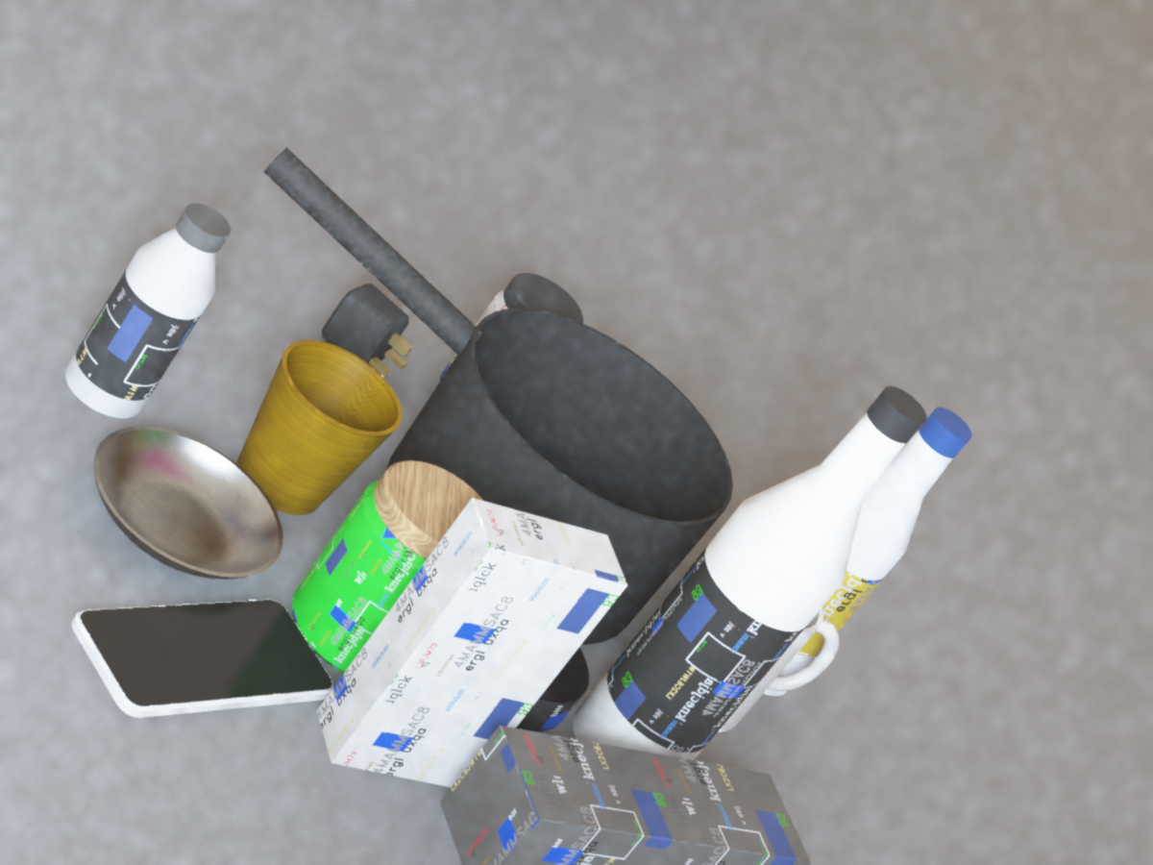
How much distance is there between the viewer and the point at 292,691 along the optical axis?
5.001 ft

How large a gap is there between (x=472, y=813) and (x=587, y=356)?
1.379 feet

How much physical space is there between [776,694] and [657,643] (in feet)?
0.769

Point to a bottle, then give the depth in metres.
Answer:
(149, 315), 1.600 metres

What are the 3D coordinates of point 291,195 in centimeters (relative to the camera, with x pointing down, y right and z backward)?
(-15.0, -18.0, -170.3)

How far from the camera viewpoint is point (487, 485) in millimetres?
1674

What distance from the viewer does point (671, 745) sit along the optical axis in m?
1.630

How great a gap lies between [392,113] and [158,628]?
0.764 m

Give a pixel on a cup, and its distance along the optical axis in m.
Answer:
(307, 439), 1.625 m

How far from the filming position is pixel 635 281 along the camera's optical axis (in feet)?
7.164

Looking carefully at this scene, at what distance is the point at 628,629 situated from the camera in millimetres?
1786

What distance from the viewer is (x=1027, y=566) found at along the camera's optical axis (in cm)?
219.1

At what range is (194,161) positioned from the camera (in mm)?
1930

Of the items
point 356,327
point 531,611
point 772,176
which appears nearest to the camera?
point 531,611

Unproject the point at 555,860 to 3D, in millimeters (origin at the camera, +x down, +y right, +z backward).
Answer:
(237, -11, -1491)

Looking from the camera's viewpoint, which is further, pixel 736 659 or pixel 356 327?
pixel 356 327

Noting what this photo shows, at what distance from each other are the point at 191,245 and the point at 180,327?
54 mm

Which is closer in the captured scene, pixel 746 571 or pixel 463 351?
pixel 746 571

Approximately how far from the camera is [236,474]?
1629mm
